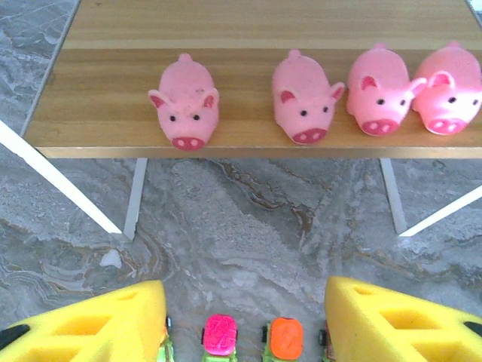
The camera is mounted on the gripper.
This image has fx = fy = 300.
Answer left or right: which side of the pink pig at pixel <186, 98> is the hand on in the photo?
Answer: Right.
Could you work out how the pink pig at pixel <186, 98> must move to reach the pink rounded plastic blob at pixel <447, 105>, in terms of the camera's left/right, up/down and forward/back? Answer in mm.
Answer: Right: 131 millimeters / down: 1 millimeter / forward: 7 millimeters.
